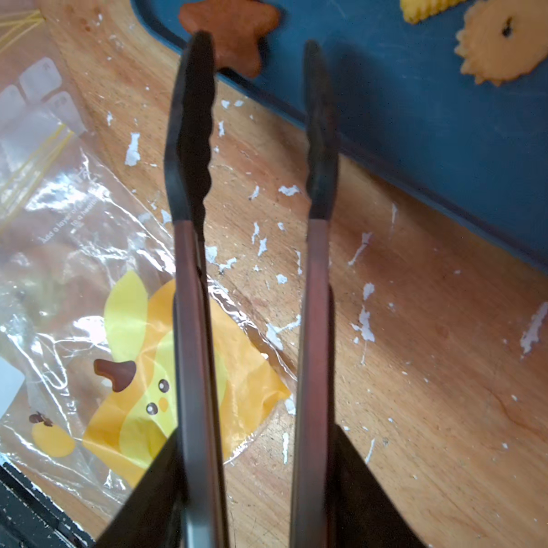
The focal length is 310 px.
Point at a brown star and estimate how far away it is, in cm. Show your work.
Location: (238, 21)
Endpoints: (180, 22), (258, 40)
Apparent size = sqrt((258 - 180)^2 + (40 - 22)^2) = 80 px
True size: about 4.5 cm
Distance = focal length * true size / apparent size = 310 * 4.5 / 80 = 17.4 cm
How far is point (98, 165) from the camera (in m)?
0.199
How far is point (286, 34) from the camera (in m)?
0.172
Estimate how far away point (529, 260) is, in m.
0.158
